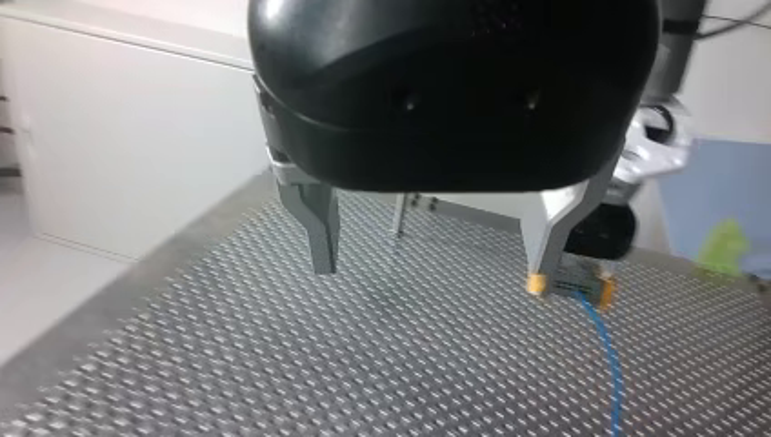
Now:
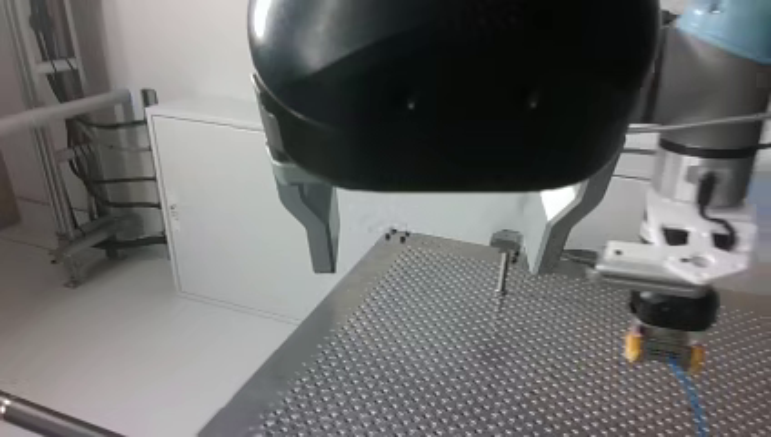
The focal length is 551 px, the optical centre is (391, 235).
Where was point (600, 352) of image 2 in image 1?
[499, 299]
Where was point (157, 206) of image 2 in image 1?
[9, 131]
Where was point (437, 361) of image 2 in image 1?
[316, 302]
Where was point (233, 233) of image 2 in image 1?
[101, 168]
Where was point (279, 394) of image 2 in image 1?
[106, 333]
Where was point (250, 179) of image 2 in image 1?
[123, 104]
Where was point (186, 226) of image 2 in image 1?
[44, 156]
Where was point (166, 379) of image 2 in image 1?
[10, 330]
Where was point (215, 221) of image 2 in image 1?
[80, 151]
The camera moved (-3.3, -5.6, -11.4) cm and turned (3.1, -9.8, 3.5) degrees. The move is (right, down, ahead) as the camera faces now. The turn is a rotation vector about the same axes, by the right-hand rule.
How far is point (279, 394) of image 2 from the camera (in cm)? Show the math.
Match in image 1: (106, 333)
Lens distortion: small
Corrected for the turn = (106, 333) rotated by (-3.1, 9.8, -3.5) degrees = (221, 370)
Parallax in x = 221 − 279 = -58 px
Pixels from centre = 221 − 391 = -170 px
Depth = (focal length × move right − pixels from centre × move ahead) / parallax = (551 × (-3.3) − (-170) × (-11.4)) / (-58) = (-1818.3 − 1938) / (-58) = -3756.3 / (-58) = 64.8 cm
